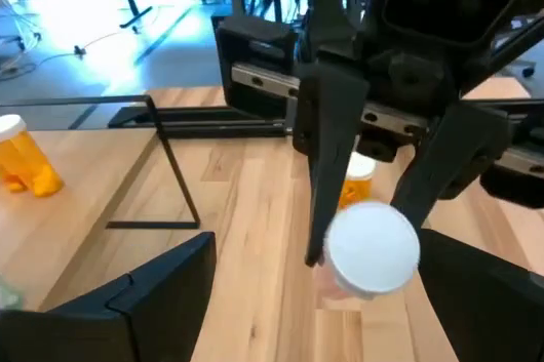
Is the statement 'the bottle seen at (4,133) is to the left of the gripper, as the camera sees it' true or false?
true
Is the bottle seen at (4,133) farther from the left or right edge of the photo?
right
